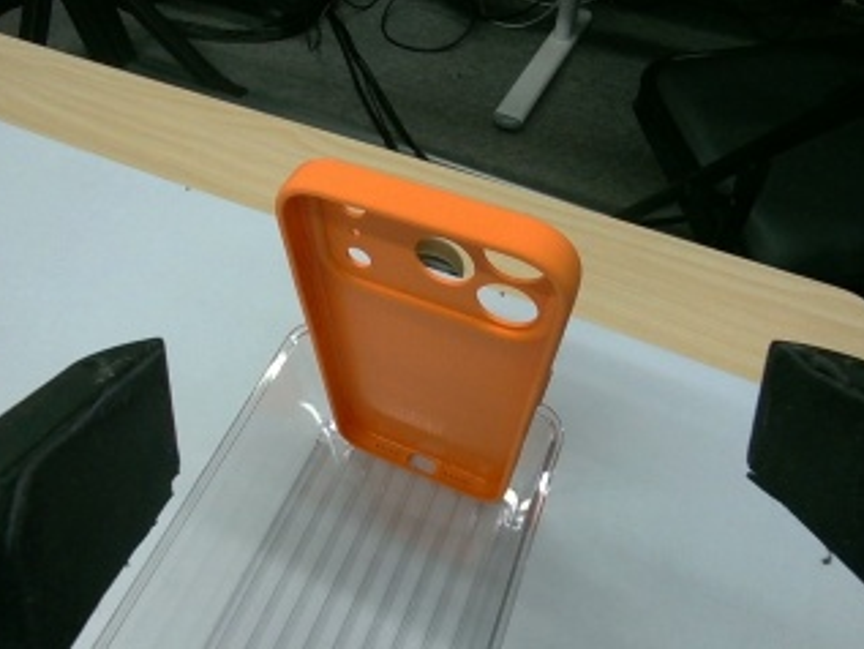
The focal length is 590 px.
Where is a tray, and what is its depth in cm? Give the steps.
Position in the image: (322, 552)
Endpoints: (196, 485), (515, 588)
Size in the image = √((515 - 196)² + (588 - 485)²) = 335 px
True size ≈ 13.8 cm
Depth = focal length · true size / size in the image = 590 · 13.8 / 335 = 24.3 cm
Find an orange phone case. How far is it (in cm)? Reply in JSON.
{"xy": [440, 279], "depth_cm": 16.0}
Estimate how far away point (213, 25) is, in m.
1.544
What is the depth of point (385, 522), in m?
0.244
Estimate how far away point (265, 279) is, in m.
0.316
